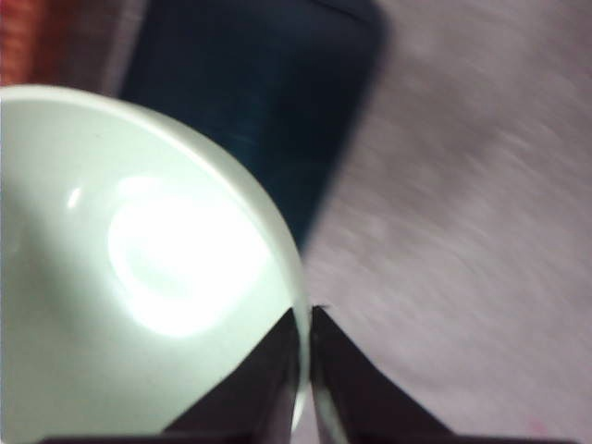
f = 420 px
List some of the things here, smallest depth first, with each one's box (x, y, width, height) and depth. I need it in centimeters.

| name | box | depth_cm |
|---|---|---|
| orange-brown object | [0, 0, 79, 85] | 25.9 |
| dark blue smartphone | [121, 0, 264, 247] | 27.0 |

